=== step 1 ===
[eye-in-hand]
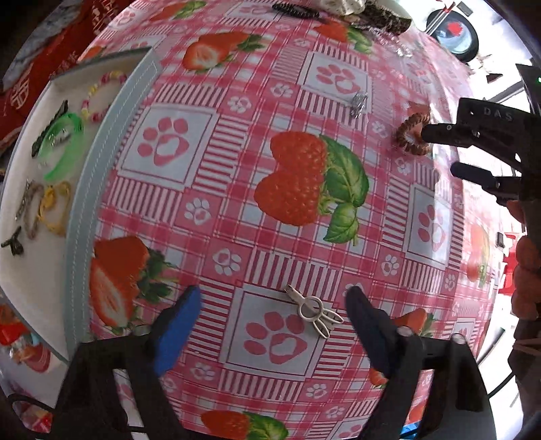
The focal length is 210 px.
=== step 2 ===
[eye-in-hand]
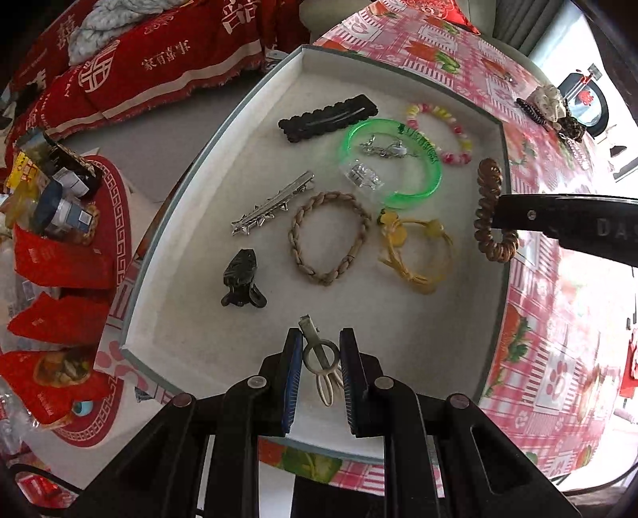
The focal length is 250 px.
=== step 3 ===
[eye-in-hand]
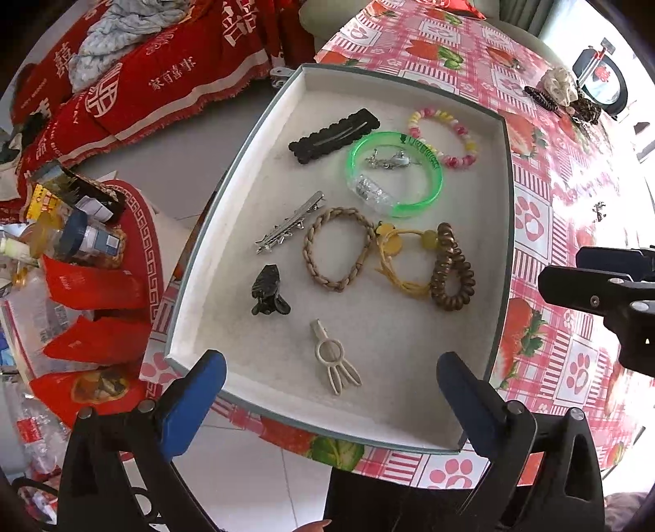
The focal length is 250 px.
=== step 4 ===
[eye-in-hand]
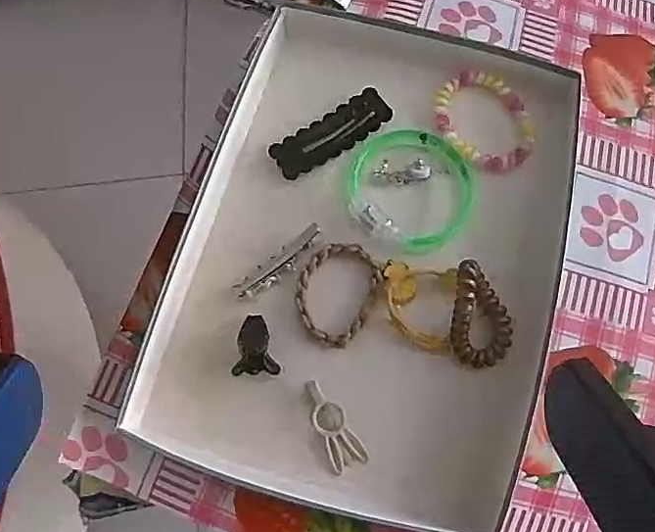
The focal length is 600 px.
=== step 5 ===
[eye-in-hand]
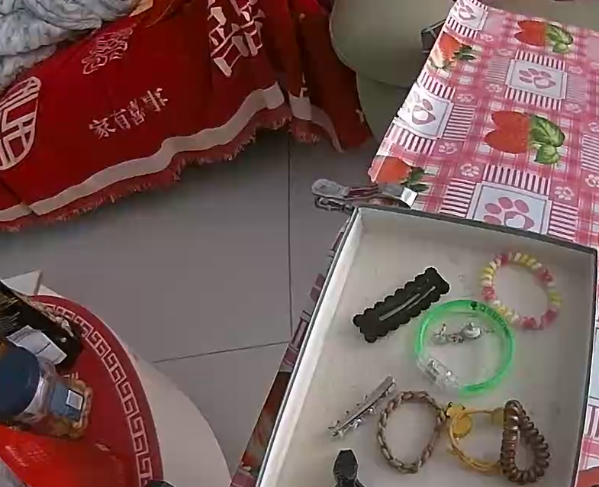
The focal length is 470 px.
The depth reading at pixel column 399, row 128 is 49.7 cm.
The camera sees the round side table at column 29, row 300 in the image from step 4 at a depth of 61.6 cm.
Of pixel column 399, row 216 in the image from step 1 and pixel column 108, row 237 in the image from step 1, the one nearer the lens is pixel column 108, row 237 in the image from step 1.
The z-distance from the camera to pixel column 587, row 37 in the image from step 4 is 40.8 cm.
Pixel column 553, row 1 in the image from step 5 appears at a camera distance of 82.3 cm.
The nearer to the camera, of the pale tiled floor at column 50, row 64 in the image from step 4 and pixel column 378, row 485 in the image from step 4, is pixel column 378, row 485 in the image from step 4.
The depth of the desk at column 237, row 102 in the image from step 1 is 14.9 cm.
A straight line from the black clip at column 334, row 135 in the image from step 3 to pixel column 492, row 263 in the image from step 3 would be 16.7 cm long.
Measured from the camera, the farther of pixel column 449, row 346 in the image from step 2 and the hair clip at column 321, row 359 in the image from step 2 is pixel column 449, row 346 in the image from step 2.
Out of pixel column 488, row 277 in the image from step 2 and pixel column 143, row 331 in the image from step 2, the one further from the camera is pixel column 488, row 277 in the image from step 2.
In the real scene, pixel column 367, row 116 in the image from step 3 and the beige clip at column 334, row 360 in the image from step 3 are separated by 20.4 cm, point to point.
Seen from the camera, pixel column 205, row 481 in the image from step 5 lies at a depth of 65.5 cm.
